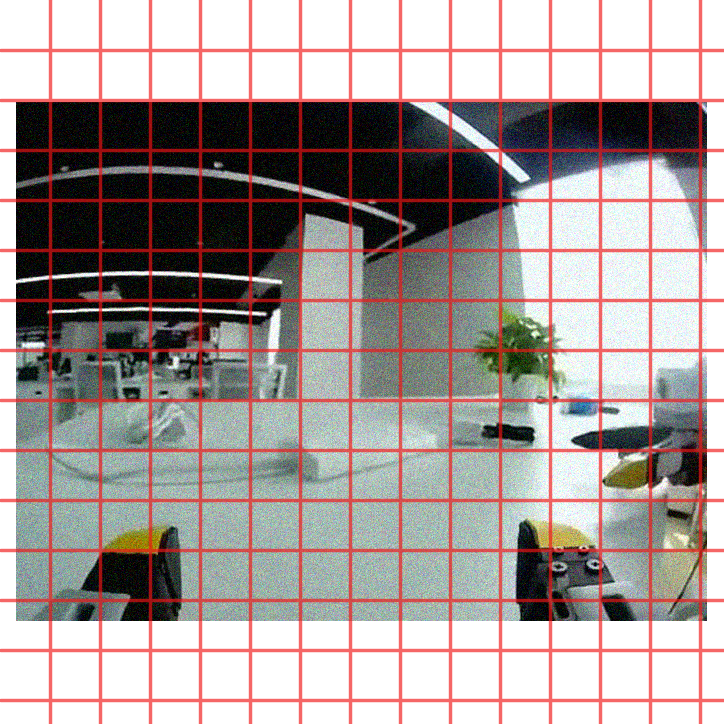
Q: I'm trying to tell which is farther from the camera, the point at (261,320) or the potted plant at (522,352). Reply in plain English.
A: Of the point at (261,320) and the potted plant at (522,352), the one sitting further away is the point at (261,320).
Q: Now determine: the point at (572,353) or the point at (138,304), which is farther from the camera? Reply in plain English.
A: For the point at (572,353) versus the point at (138,304), the deeper object is the point at (138,304).
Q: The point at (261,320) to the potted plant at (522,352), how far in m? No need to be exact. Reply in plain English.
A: The Euclidean distance from the point at (261,320) to the potted plant at (522,352) measures 4.7 meters.
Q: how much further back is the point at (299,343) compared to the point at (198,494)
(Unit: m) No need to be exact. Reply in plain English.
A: The depth gap between the point at (198,494) and the farther point at (299,343) is 2.8 meters.
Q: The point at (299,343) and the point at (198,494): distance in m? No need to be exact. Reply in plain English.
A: In the real scene, the point at (299,343) and the point at (198,494) are separated by 2.8 meters, point to point.
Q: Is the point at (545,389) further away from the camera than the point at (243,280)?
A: no
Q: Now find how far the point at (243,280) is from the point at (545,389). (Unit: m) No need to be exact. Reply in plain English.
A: The direct distance between the point at (545,389) and the point at (243,280) works out to 4.7 meters.
